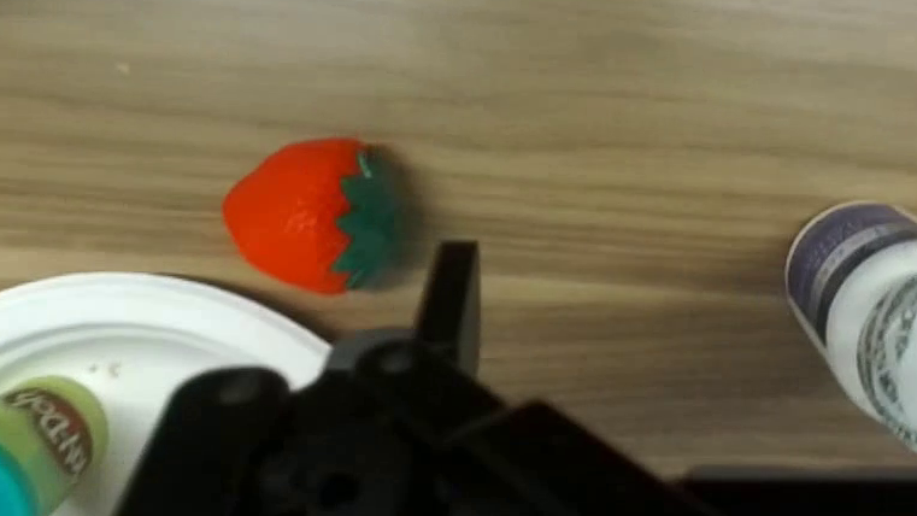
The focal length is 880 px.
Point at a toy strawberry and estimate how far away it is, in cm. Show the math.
Position in the image: (295, 216)
Edges: (224, 216), (397, 216)
Span in pixels = 397 - 224 = 173 px
Real span ≈ 4.9 cm
Distance = focal length · real span / span in pixels = 880 · 4.9 / 173 = 24.9 cm
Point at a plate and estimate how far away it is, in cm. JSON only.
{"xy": [139, 303], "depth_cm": 27.0}
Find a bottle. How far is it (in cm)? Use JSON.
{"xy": [889, 329], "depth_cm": 19.1}
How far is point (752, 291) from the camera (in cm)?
27.6
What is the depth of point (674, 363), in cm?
28.1
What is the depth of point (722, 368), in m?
0.280
